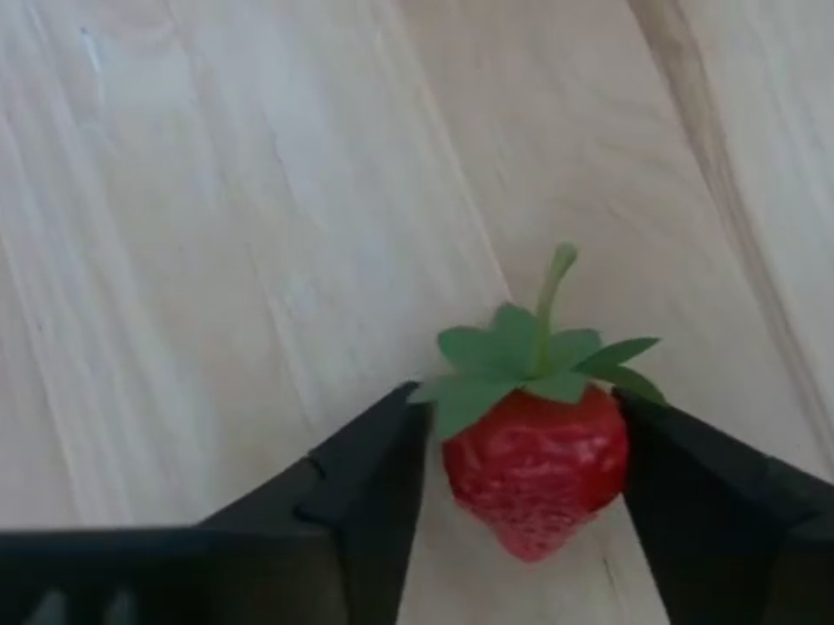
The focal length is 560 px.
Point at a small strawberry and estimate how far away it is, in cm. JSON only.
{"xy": [529, 422], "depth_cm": 8.9}
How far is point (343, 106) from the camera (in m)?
0.110
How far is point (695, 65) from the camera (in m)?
0.113
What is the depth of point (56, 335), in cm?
10.5
